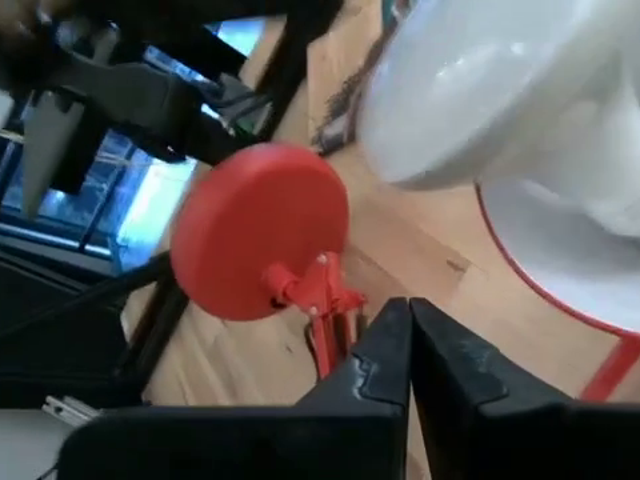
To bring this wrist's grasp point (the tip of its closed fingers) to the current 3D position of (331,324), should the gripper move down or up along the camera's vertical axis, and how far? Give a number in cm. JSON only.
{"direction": "down", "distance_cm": 4.0}

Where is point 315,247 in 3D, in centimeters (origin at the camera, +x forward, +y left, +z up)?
(36.5, 0.3, -0.6)

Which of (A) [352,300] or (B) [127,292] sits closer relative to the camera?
(A) [352,300]

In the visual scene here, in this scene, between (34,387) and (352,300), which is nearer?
(352,300)

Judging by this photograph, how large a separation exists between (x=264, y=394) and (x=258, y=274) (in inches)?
5.65

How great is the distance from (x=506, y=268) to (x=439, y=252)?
0.179 feet

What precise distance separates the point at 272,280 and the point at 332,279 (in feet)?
0.195

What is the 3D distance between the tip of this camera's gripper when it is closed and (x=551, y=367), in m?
0.174

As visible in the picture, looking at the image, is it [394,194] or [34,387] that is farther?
[34,387]

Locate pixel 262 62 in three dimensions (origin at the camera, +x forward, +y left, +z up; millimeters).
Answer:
(627, 80, 252)

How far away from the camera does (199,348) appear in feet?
1.779

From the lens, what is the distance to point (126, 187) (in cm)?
299.9

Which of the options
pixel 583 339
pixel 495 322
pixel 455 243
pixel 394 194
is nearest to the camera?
pixel 583 339

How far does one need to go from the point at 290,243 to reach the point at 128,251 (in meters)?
3.024

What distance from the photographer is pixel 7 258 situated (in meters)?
2.279

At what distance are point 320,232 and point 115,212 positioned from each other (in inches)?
118.84

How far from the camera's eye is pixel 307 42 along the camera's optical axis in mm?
531

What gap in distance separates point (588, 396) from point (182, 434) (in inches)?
9.58

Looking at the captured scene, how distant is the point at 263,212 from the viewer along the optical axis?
322mm

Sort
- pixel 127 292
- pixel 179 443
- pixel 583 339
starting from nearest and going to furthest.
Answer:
pixel 179 443 < pixel 583 339 < pixel 127 292

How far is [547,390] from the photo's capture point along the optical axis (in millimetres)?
59

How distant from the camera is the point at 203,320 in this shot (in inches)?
21.89

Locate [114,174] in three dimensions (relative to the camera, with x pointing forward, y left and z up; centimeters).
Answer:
(293.0, 130.1, 42.1)

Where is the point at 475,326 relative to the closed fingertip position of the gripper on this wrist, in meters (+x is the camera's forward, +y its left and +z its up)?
(0.168, -0.079, -0.038)

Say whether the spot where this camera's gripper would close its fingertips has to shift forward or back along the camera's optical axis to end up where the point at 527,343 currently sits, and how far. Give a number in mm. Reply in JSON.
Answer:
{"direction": "forward", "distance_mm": 139}

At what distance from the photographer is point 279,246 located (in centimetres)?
34.5

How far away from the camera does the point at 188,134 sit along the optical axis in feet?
1.688
